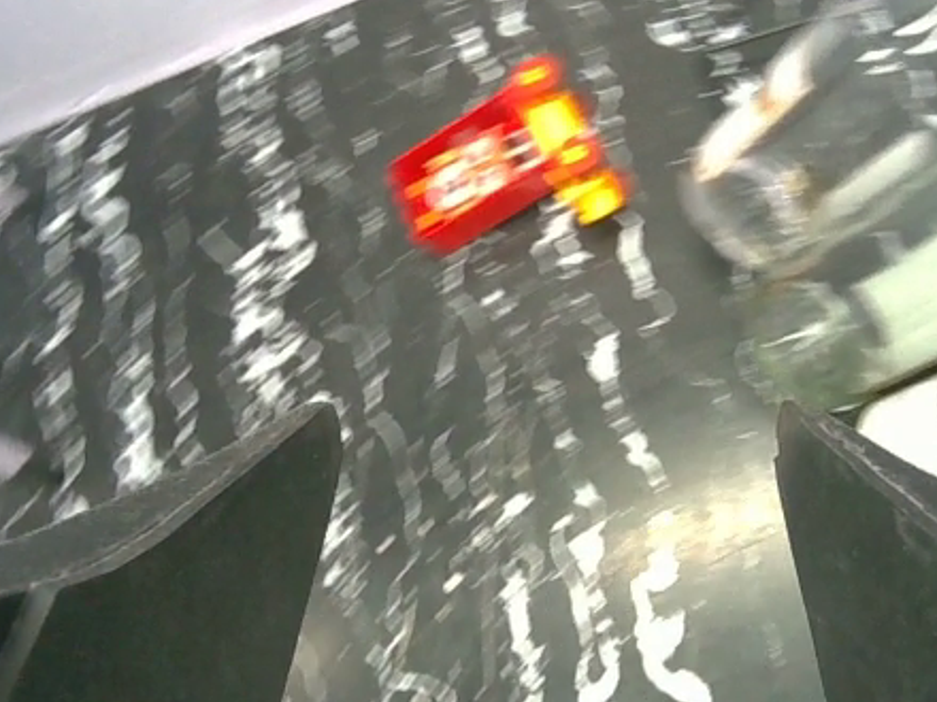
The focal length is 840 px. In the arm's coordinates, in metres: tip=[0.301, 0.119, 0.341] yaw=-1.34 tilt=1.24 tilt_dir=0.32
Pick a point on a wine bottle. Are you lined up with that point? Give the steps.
Wine bottle: at (910, 62)
Where the gripper would land if lowered straight down: (718, 568)
Error right in the image ≈ 0.105 m
Error up in the image ≈ 0.189 m
Image right, in the arm's axes = (cos(yaw), sin(yaw)) = (cos(-1.34), sin(-1.34)) = (0.229, -0.973)
Image up, in the arm's axes = (-sin(yaw), cos(yaw)) = (0.973, 0.229)
Move = error right × image right + error up × image up = 0.105 × (0.229, -0.973) + 0.189 × (0.973, 0.229) = (0.208, -0.059) m
New position = tip + move = (0.301, 0.119) + (0.208, -0.059) = (0.509, 0.060) m
Distance to move = √(0.208² + (-0.059)²) = 0.216 m
Lined up (within 0.02 m)? 0.216 ≥ 0.02, so no
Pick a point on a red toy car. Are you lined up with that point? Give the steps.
Red toy car: at (527, 147)
Where the gripper would land if lowered straight down: (718, 568)
Error right in the image ≈ -0.099 m
Error up in the image ≈ 0.249 m
Image right, in the arm's axes = (cos(yaw), sin(yaw)) = (cos(-1.34), sin(-1.34)) = (0.229, -0.973)
Image up, in the arm's axes = (-sin(yaw), cos(yaw)) = (0.973, 0.229)
Move = error right × image right + error up × image up = -0.099 × (0.229, -0.973) + 0.249 × (0.973, 0.229) = (0.220, 0.153) m
New position = tip + move = (0.301, 0.119) + (0.220, 0.153) = (0.521, 0.272) m
Distance to move = √(0.220² + 0.153²) = 0.268 m
Lined up (within 0.02 m)? 0.268 ≥ 0.02, so no
